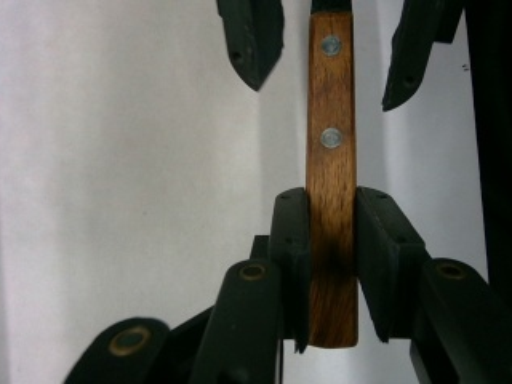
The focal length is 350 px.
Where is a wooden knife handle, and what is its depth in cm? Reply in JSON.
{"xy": [332, 160], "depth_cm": 8.5}
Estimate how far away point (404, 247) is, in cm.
6.7
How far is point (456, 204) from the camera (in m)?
0.140
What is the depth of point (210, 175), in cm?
15.0
